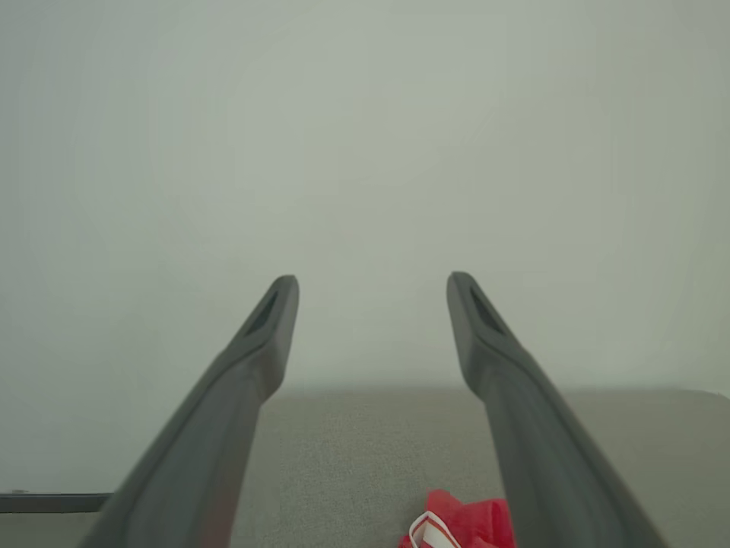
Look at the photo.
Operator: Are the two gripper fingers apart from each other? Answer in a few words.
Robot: Yes, they're spread apart.
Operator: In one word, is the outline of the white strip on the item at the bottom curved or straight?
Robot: Curved
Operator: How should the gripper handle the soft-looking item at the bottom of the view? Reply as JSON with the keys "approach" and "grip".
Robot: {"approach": "move down toward it slowly with the fingers open", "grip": "close gently on a raised fold"}
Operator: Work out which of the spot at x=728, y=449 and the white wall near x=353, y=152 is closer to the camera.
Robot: I'd say the white wall near x=353, y=152.
